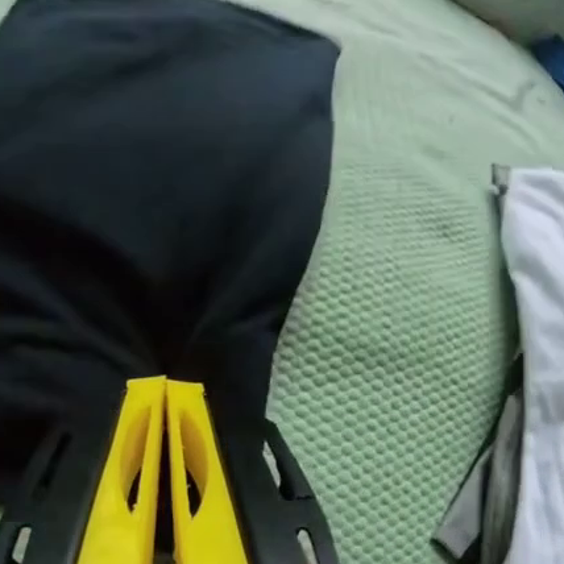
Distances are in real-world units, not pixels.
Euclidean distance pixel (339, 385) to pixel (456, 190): 7.9 inches
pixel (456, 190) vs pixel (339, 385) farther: pixel (456, 190)
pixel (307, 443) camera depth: 6.2 inches
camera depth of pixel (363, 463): 6.3 inches
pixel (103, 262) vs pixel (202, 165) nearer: pixel (103, 262)
